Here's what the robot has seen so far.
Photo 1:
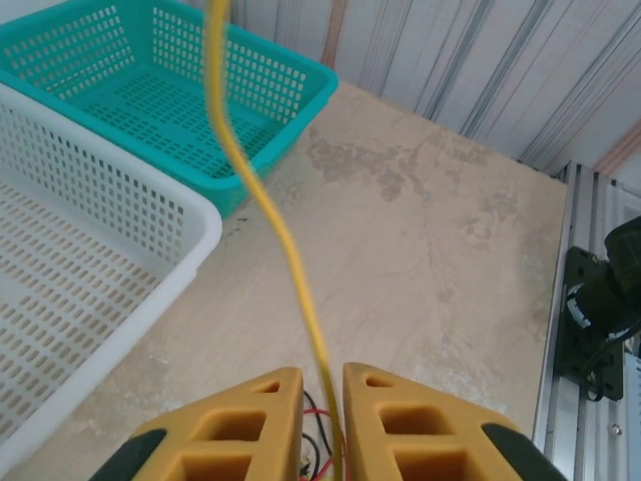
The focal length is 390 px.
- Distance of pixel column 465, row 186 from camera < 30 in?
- Yes.
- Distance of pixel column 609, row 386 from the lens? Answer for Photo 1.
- Looks like 16.3 in.
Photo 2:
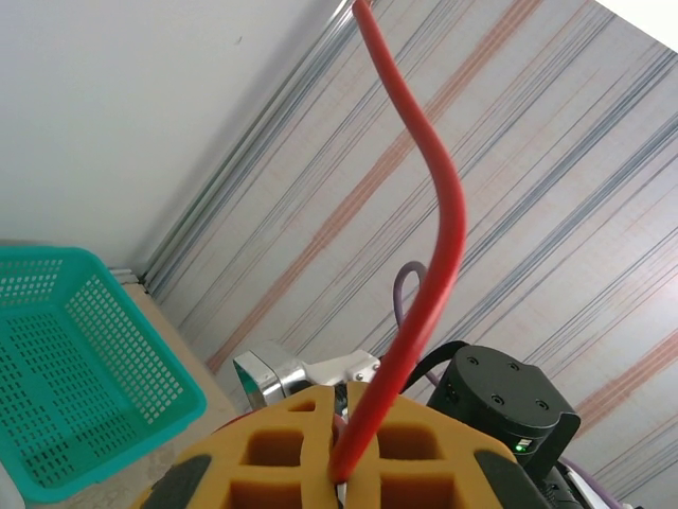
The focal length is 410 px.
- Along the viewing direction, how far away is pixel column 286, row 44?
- Maybe 31.5 in.
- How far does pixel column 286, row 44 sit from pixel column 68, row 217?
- They're about 20.5 in apart.
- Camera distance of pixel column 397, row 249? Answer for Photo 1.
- It's roughly 19.0 in from the lens.
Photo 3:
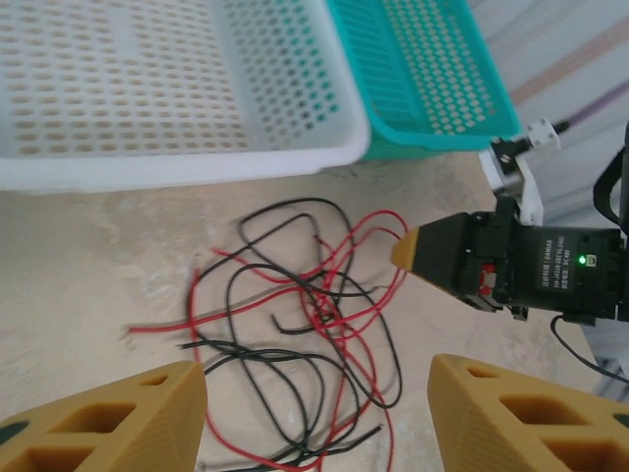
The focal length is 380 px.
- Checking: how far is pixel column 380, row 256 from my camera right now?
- 16.1 in or so.
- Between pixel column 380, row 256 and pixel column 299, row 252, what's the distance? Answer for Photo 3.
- Straight line: 4.0 in.
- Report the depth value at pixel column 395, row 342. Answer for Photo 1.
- It's about 16.1 in away.
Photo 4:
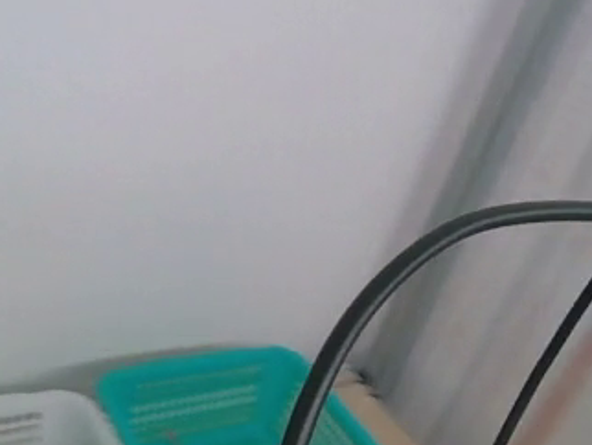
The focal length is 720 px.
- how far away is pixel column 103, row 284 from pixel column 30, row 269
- Close to 3.5 in.
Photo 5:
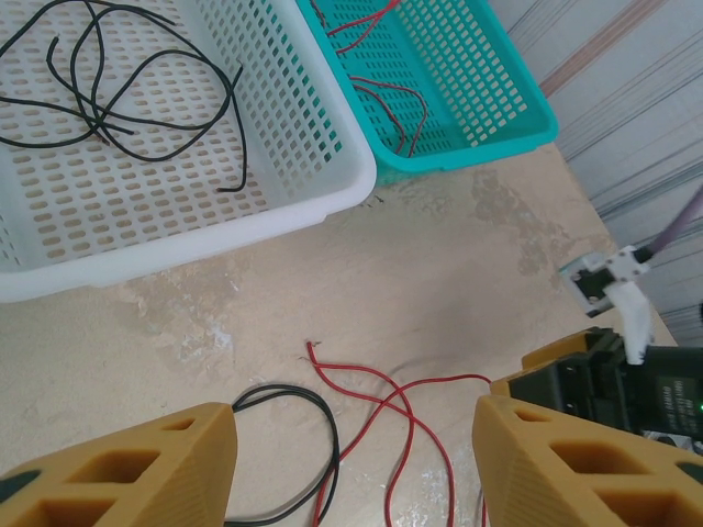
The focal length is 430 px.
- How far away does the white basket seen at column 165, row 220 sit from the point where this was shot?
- That's 13.2 in.
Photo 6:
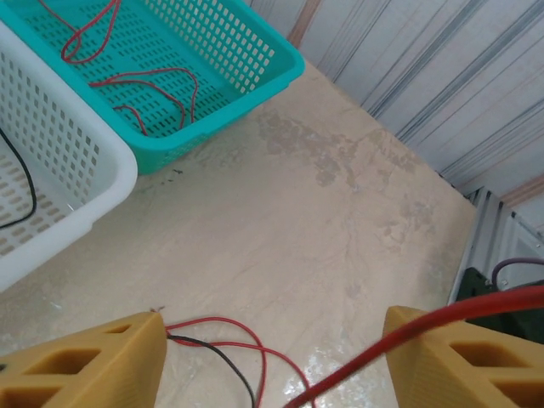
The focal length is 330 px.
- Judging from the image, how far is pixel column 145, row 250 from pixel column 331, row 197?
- About 10.1 in.
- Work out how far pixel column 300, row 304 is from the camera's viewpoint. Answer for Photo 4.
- The depth is 39.1 in.
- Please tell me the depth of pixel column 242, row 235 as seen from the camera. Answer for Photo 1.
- Maybe 17.9 in.
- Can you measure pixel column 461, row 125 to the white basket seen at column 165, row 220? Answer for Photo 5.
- About 14.6 in apart.
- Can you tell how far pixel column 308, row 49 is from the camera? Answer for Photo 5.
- The camera is 13.1 in from pixel column 308, row 49.
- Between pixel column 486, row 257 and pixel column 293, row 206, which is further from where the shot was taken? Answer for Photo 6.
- Pixel column 486, row 257 is further.
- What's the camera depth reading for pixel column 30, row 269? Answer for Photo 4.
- That's 28.3 in.
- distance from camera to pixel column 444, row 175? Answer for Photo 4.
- Somewhere near 38.4 in.
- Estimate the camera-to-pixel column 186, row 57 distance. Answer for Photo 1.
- 22.5 in from the camera.
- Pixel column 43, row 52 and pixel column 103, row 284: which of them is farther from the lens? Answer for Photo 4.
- Farther: pixel column 103, row 284
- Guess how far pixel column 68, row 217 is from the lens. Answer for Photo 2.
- Maybe 28.8 in.
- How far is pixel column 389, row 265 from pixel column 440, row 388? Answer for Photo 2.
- Estimated: 21.6 in.
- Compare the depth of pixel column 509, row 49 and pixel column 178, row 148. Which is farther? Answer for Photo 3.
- Pixel column 509, row 49, I'd say.
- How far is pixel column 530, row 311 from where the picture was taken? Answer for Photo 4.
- Around 35.0 in.
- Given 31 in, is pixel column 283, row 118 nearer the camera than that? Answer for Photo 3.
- Yes.
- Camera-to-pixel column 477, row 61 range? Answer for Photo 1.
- The camera is 25.0 in from pixel column 477, row 61.
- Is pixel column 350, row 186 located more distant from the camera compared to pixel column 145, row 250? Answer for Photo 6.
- Yes.
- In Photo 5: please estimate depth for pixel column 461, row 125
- About 20.9 in from the camera.
